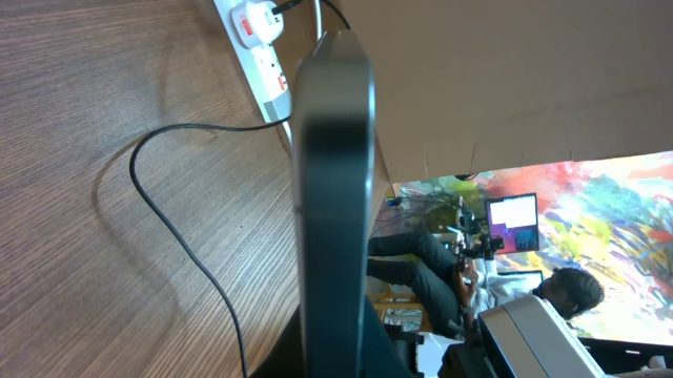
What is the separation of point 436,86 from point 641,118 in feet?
1.349

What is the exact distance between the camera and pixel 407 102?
2.660 feet

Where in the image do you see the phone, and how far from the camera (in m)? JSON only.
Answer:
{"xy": [335, 189], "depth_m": 0.047}

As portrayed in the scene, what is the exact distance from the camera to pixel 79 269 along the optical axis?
25.6 centimetres

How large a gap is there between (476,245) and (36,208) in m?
2.089

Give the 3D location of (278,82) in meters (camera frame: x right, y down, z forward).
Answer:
(-0.082, -0.149, 0.470)

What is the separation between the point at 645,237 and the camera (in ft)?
7.772

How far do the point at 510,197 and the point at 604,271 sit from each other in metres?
1.007

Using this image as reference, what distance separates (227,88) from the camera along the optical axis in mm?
416

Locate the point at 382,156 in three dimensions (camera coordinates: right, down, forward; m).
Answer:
(0.121, -0.089, 0.924)

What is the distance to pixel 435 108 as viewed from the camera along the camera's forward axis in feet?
2.618

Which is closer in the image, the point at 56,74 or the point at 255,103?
the point at 56,74

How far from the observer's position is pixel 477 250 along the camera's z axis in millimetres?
1984

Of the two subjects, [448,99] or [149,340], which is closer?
[149,340]

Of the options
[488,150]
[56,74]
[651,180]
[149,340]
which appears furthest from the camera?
[651,180]

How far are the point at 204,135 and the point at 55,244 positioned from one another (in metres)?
0.176

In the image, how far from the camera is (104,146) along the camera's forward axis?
11.04 inches

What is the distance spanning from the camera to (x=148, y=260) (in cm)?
30.7
